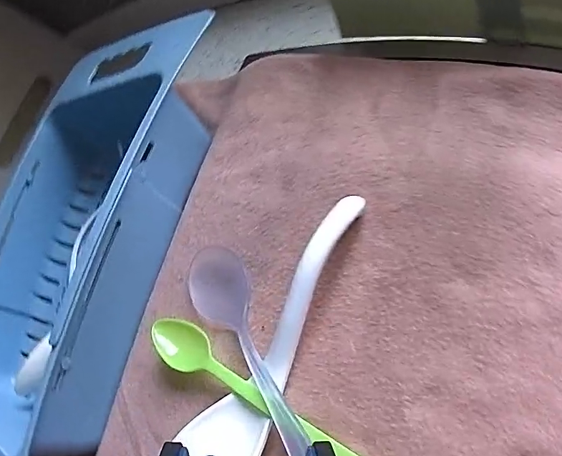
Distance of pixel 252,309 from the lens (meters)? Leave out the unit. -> 0.220
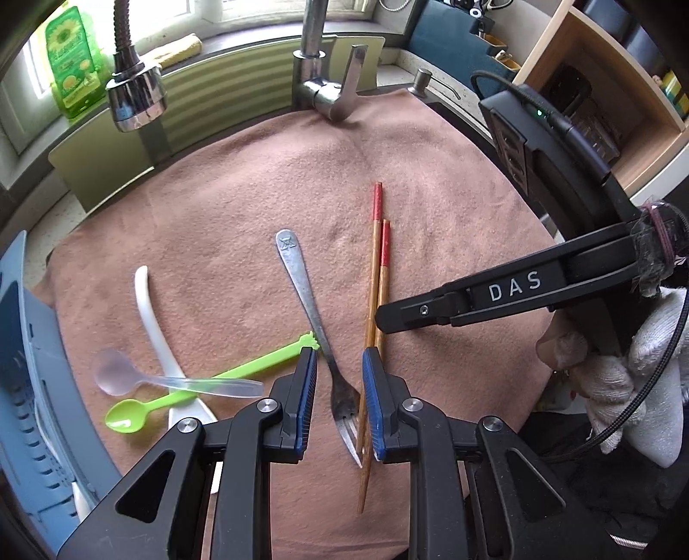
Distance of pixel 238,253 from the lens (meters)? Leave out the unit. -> 0.189
